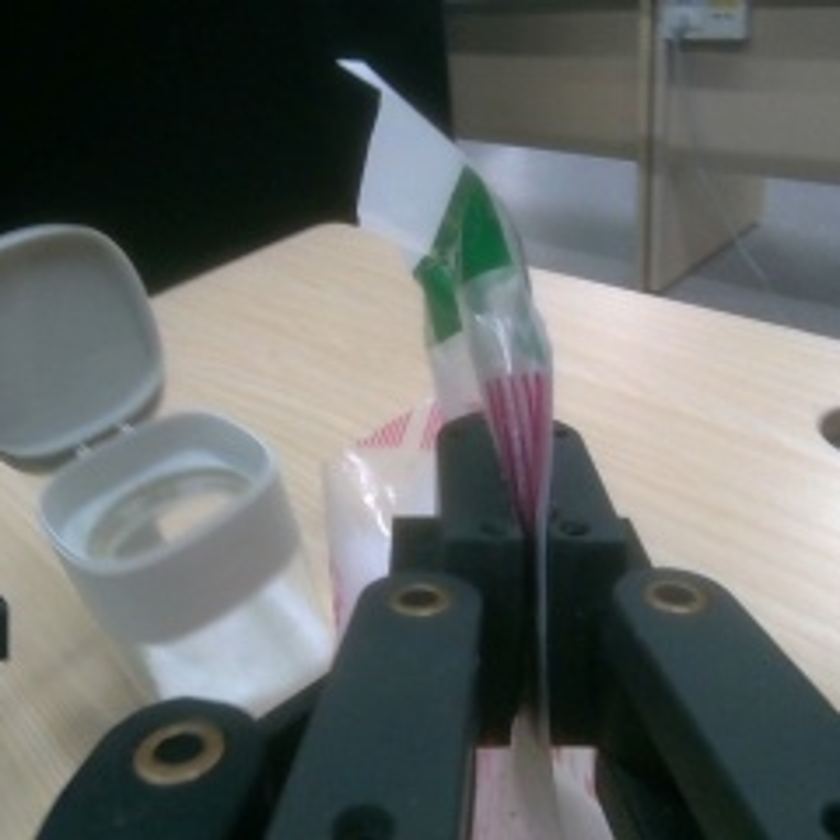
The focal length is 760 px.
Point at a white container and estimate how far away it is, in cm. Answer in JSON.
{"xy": [166, 512], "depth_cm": 28.6}
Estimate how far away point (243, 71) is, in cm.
94.3
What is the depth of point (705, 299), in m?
1.880
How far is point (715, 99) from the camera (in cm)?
160.4
